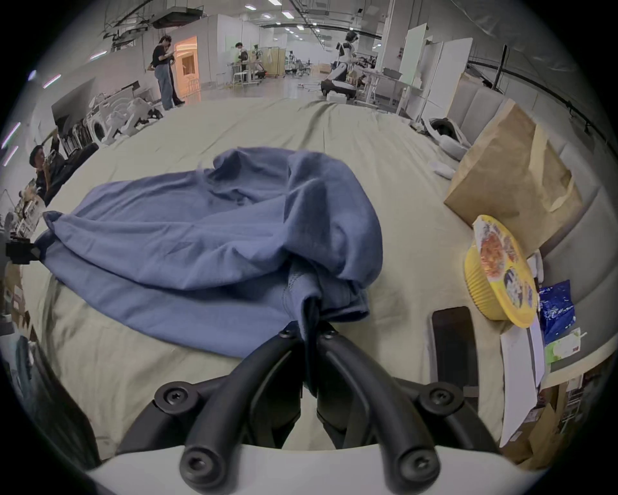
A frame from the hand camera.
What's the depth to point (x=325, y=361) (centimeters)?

around 7.4 centimeters

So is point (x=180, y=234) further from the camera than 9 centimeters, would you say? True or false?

true

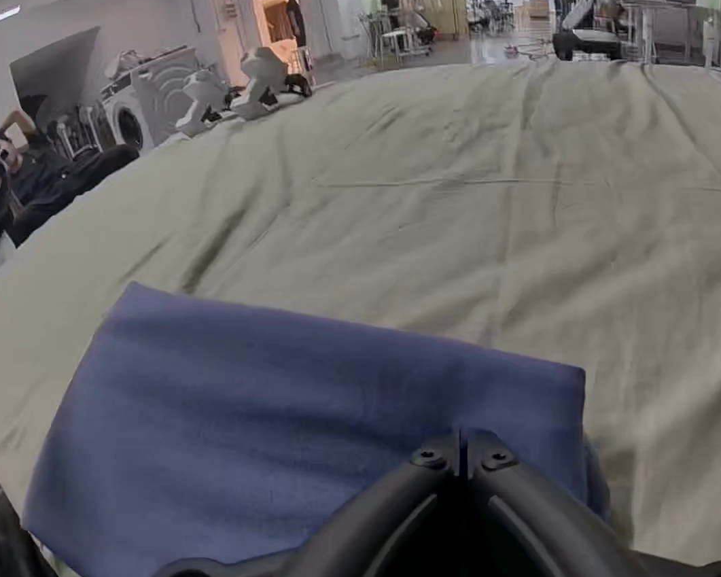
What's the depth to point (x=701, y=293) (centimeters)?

around 15.2 centimeters

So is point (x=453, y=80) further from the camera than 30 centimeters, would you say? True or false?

true

